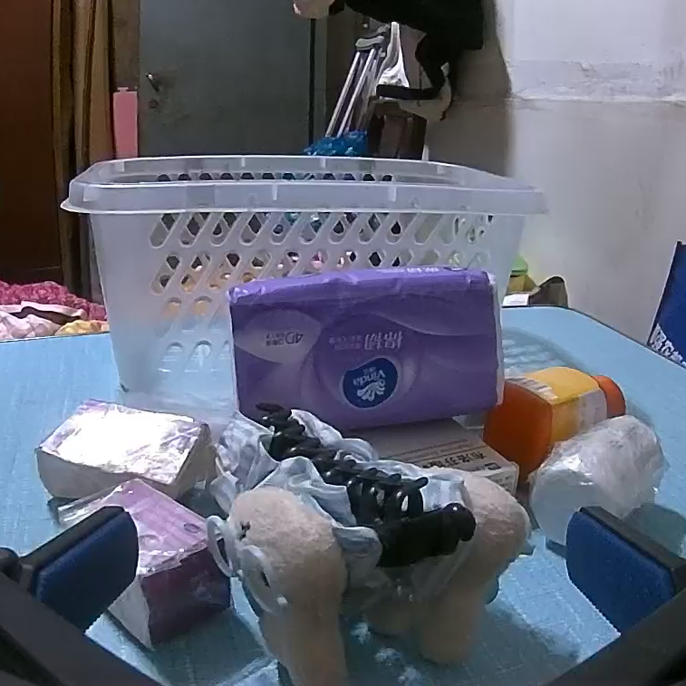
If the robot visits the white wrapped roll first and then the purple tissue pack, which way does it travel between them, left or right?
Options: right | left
left
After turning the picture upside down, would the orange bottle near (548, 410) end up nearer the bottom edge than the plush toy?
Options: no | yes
yes
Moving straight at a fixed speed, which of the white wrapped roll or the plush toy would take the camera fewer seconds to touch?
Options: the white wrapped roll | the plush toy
the plush toy
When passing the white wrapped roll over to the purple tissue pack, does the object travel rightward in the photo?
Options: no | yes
no
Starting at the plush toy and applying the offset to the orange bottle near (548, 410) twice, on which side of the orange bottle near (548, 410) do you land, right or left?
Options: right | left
right
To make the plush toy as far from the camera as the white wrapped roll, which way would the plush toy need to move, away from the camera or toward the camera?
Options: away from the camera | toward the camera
away from the camera
